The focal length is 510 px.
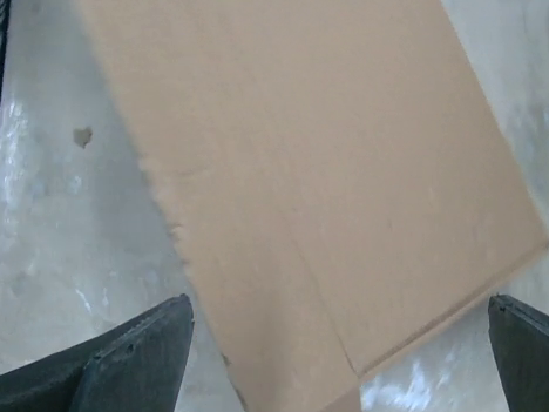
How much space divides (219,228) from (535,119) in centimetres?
35.9

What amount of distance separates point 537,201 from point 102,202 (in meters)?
0.357

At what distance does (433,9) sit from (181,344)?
32.0 centimetres

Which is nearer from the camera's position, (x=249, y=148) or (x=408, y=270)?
(x=249, y=148)

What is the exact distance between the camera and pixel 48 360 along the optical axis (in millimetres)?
101

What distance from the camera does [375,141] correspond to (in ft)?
0.996

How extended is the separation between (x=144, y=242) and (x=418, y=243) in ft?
0.635

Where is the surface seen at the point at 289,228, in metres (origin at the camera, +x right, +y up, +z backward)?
(0.008, -0.011, -0.261)

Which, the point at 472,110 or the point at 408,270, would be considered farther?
the point at 472,110

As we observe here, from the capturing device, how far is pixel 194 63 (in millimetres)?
260

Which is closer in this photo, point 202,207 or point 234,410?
point 202,207

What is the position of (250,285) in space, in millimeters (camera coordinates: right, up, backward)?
(-10, -37, -244)

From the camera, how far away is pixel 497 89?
46.3 centimetres

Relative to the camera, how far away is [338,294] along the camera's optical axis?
0.870 ft

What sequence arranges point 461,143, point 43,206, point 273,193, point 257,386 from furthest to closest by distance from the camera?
1. point 43,206
2. point 461,143
3. point 273,193
4. point 257,386

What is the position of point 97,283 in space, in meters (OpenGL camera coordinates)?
(-0.117, -0.052, -0.365)

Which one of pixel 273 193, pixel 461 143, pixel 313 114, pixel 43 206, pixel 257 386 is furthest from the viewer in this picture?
pixel 43 206

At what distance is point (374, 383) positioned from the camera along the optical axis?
35.8cm

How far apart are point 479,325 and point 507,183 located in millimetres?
114

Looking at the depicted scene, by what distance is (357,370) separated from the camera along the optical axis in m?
0.260

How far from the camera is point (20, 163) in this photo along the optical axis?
0.388 meters

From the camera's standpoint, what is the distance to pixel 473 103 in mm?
358

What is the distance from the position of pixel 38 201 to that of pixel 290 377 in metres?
0.235
